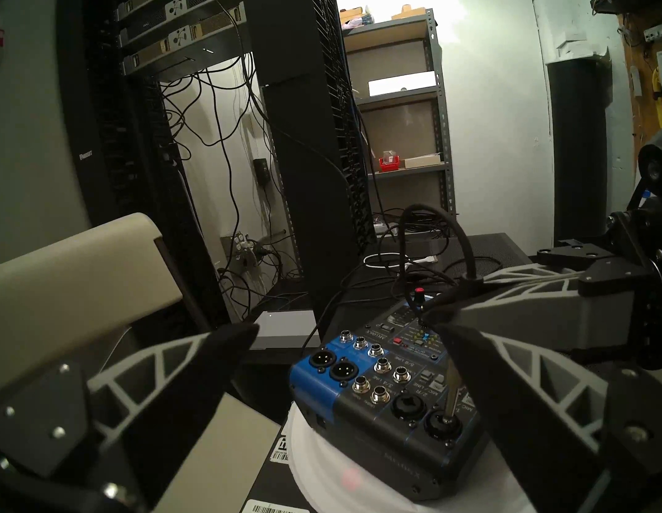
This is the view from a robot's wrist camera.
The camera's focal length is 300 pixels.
sensor-to-Yamaha mixer at x=383, y=399 distance ... 193 mm
viewer distance to the spot at x=551, y=194 ... 1606 mm
the spot at x=573, y=151 camera range ... 1307 mm
